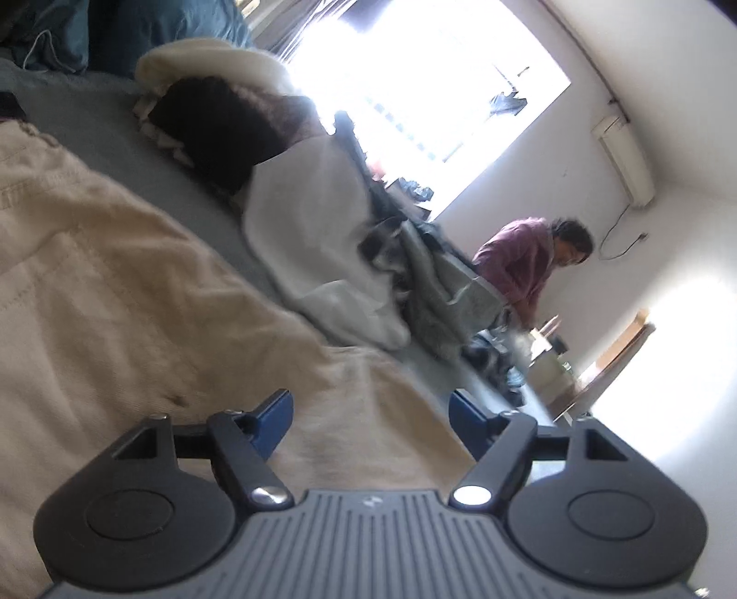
Query: What's the z-distance of the beige garment @ (115,286) from the camera? Reply in plain English.
Result: Looking through the camera, the beige garment @ (115,286) is about 11.6cm away.
Query: In this picture, how far from the camera is the spot at (264,273)? Reply in plain English.
Result: The spot at (264,273) appears at a camera distance of 29.3cm.
Query: What's the depth to the spot at (606,372)? Reply in plain English.
Result: From the viewpoint of this photo, the spot at (606,372) is 183.3cm away.
Query: For this image, determine the depth of the spot at (290,277). Reply in plain English.
Result: Looking through the camera, the spot at (290,277) is about 31.2cm away.
Query: Is distance camera to the spot at (275,332) smaller than 41cm? Reply YES or NO.
Result: YES.
Query: what is distance between the beige garment @ (115,286) and the spot at (290,277)
Reply in plain English.
Result: A string stretched from the beige garment @ (115,286) to the spot at (290,277) would measure 20.0cm.
Query: what is distance of the spot at (483,199) to the camera
Reply in plain English.
Result: From the lens, the spot at (483,199) is about 213.8cm away.
